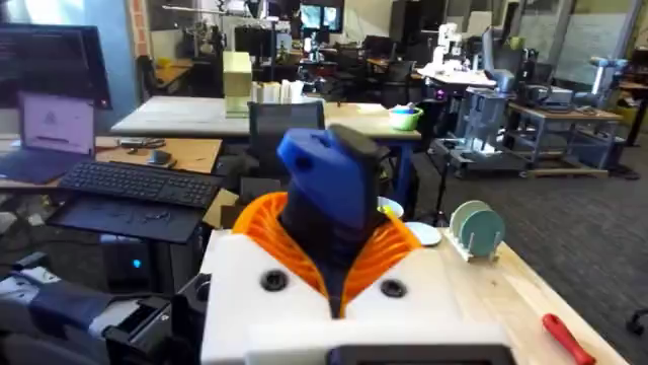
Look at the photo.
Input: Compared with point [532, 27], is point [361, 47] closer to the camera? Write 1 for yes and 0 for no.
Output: 0
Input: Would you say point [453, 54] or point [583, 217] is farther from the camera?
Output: point [453, 54]
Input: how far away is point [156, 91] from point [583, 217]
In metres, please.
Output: 3.40 meters
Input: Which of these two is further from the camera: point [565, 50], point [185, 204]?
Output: point [565, 50]
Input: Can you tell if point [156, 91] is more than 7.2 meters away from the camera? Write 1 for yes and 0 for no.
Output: 0
